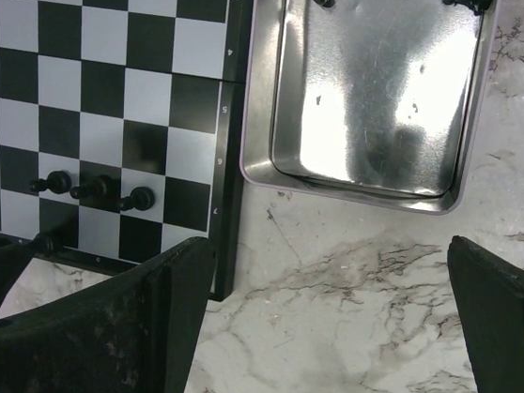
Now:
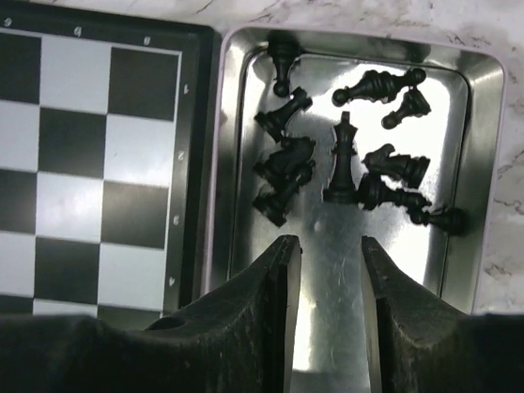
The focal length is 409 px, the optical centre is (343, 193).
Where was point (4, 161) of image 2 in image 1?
out of view
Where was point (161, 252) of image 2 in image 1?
[222, 24]
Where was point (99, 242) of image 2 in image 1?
[174, 15]
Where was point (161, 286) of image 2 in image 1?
[220, 56]
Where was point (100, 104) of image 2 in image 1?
out of view
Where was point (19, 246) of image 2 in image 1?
[115, 19]
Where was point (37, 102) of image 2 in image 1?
out of view
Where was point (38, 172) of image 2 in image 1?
out of view
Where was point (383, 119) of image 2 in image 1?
out of view
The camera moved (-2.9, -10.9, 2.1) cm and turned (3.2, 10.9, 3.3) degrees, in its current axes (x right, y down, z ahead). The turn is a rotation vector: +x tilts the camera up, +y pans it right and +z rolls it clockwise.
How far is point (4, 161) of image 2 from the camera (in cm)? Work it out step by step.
In image 1: out of view, so can't triangulate
Depth by eye ≈ 19.3 cm
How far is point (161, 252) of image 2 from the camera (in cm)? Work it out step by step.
In image 1: (222, 24)
Lens distortion: small
Corrected for the turn = (222, 24) rotated by (-3.2, -10.9, -3.3) degrees = (125, 48)
Parallax in y = 48 - 252 = -204 px
Pixels from centre = 48 - 193 = -145 px
Depth = (focal length · move down - pixels from centre · move ahead) / parallax = (409 · (-10.9) - (-145) · 2.1) / (-204) = (-4458.1 - (-304.5)) / (-204) = -4153.6 / (-204) = 20.4 cm
